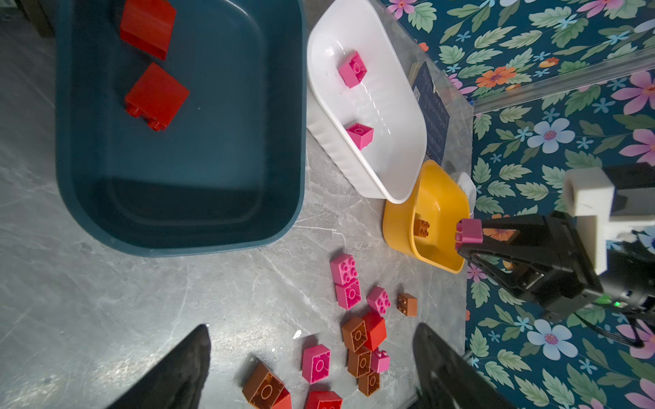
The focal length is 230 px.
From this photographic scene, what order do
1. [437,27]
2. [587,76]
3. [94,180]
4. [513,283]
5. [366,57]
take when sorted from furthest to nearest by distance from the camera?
[587,76]
[437,27]
[366,57]
[513,283]
[94,180]

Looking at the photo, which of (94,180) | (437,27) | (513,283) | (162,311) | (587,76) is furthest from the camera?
(587,76)

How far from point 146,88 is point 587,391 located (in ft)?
3.217

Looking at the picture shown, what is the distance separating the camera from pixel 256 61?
0.255 m

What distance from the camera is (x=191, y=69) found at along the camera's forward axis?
8.53 inches

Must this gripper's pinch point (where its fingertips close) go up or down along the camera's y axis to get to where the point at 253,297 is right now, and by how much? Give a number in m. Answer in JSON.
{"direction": "down", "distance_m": 0.047}

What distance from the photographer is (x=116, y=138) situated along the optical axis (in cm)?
18.2

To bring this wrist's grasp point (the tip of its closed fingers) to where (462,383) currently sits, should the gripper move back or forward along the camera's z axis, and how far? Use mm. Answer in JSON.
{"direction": "back", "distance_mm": 27}

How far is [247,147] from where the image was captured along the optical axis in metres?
0.248

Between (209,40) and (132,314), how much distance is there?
0.809 ft

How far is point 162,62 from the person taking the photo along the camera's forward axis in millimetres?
203

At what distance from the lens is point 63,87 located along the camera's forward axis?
4.75 inches

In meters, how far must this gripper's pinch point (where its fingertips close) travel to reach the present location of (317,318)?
0.244

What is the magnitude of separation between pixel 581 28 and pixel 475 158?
34.5 cm

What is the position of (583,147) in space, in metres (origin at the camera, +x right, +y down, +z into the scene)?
(0.678, -0.140, 0.582)

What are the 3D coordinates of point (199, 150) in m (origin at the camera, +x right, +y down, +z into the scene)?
(-0.114, -0.049, 0.220)

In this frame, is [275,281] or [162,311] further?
[275,281]

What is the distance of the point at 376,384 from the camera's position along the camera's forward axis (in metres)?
0.372

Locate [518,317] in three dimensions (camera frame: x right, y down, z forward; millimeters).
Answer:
(556, 289, 633)

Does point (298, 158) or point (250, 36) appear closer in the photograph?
point (298, 158)

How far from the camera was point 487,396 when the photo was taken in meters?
0.065

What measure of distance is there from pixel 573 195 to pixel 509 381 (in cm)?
21.7

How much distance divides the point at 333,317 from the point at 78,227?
0.982ft

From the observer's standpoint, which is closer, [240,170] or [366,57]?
[240,170]

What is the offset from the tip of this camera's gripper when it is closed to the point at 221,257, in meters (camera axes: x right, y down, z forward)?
(-0.099, -0.001, 0.142)

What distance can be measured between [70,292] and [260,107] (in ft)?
0.724

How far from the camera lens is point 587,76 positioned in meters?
0.572
